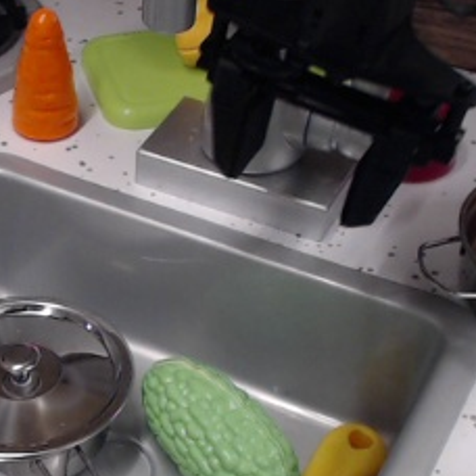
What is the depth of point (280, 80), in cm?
46.7
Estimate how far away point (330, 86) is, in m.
0.461
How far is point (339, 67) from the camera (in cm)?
44.1
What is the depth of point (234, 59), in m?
0.463
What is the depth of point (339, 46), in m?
0.437
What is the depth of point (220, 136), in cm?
48.9
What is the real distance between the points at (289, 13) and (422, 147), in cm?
6.8
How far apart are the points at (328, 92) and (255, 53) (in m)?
0.031
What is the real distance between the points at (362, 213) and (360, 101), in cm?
4.4
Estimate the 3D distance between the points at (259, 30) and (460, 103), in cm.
7.4
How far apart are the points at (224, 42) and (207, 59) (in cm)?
0.9
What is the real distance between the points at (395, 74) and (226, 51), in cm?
6.2
